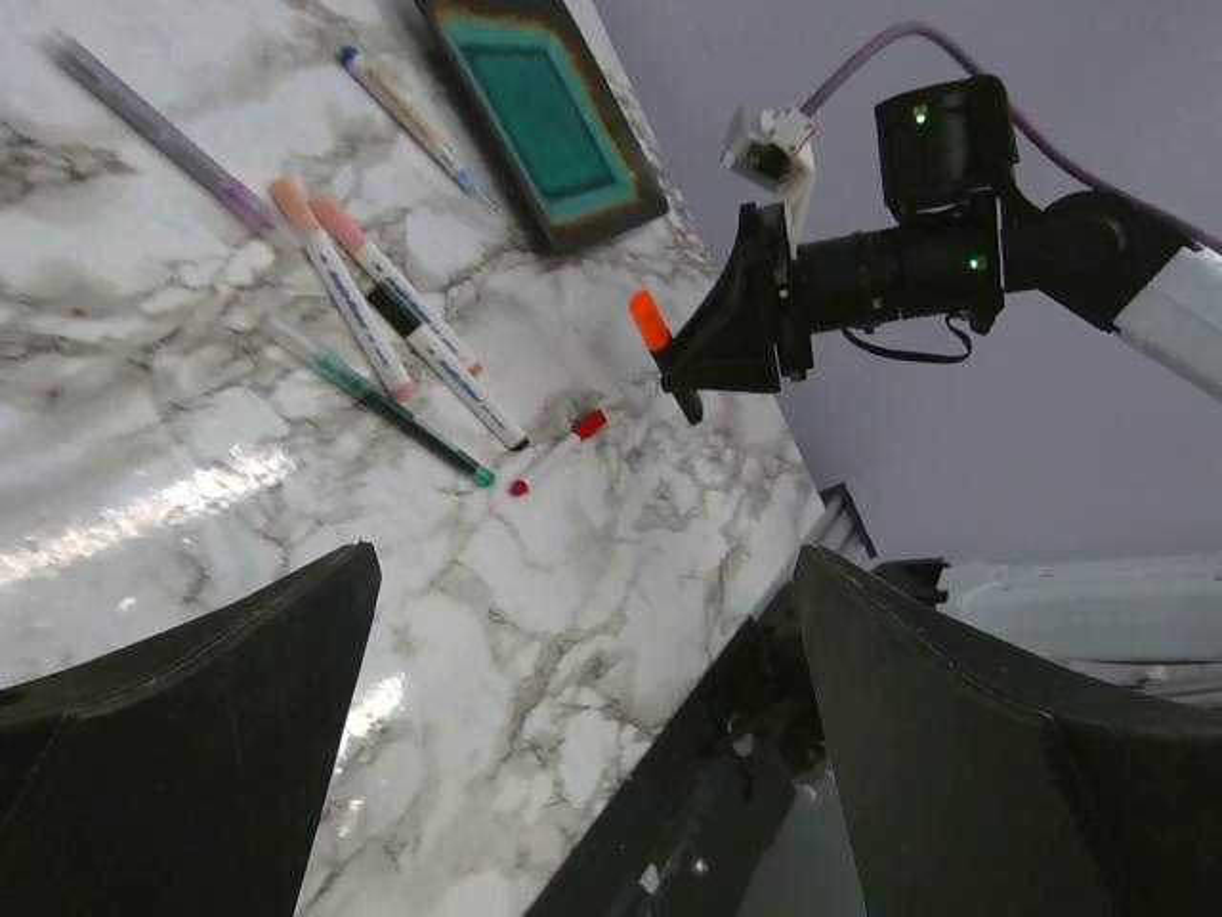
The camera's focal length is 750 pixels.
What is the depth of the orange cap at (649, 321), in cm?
50.4
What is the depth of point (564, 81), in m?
0.62
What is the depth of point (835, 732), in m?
0.12
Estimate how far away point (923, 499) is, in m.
0.80
